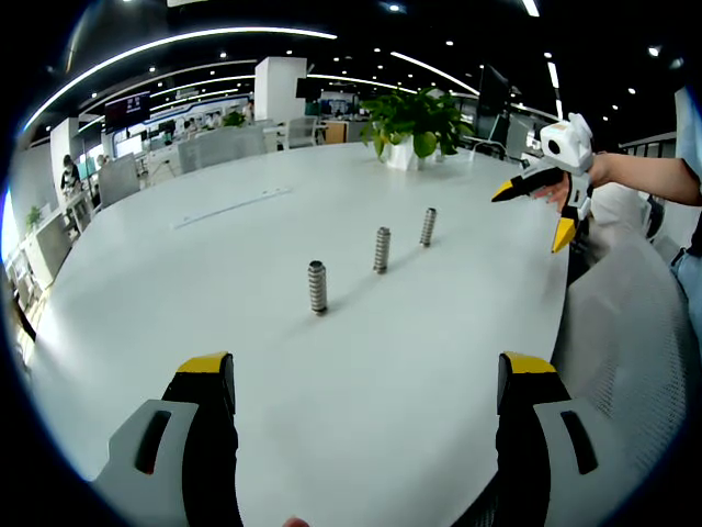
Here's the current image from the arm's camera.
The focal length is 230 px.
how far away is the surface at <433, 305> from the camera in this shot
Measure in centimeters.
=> Approximately 23.9 centimetres
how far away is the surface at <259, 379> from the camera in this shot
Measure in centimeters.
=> Approximately 15.9 centimetres
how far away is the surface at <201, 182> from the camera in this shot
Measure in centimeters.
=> Approximately 61.5 centimetres
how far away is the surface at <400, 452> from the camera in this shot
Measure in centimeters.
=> Approximately 11.6 centimetres
